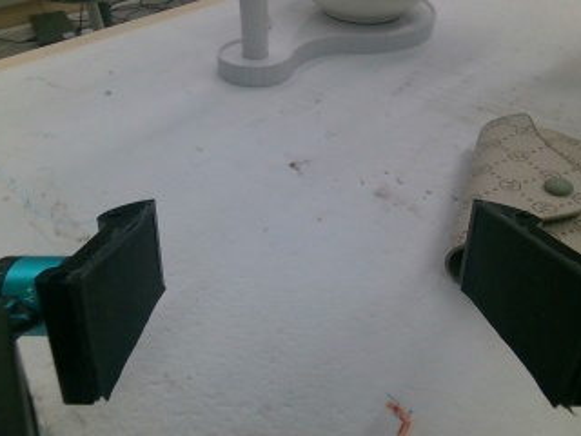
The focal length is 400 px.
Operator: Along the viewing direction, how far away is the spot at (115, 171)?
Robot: around 21.5 centimeters
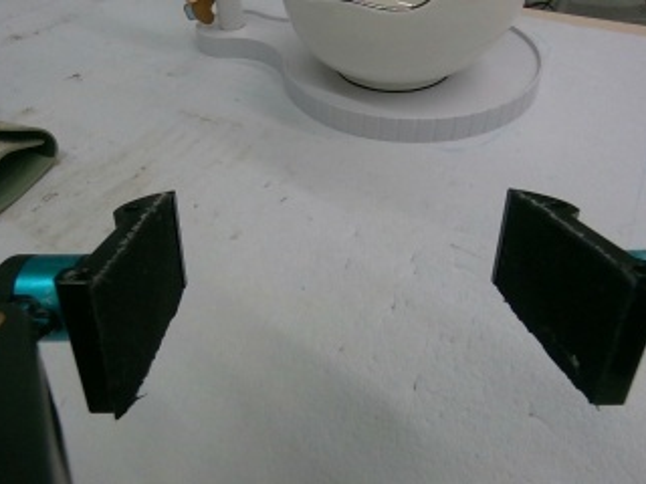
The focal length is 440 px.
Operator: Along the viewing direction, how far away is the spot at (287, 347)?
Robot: around 16.2 centimeters
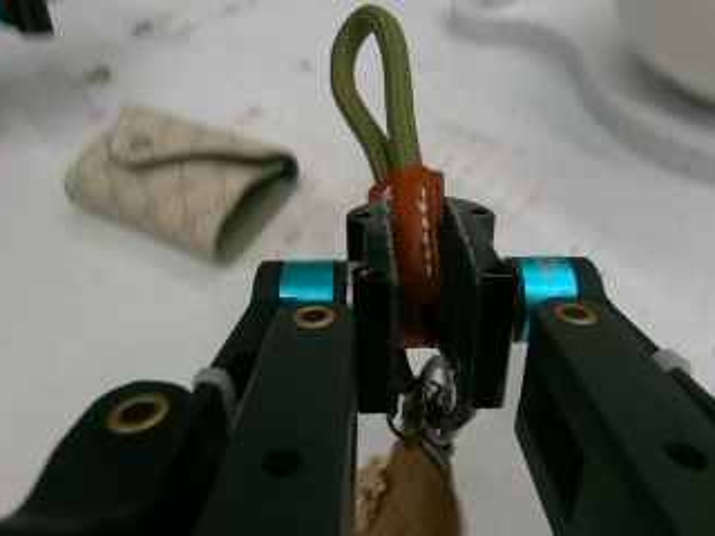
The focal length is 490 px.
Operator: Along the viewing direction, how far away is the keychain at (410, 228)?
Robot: around 10.9 centimeters
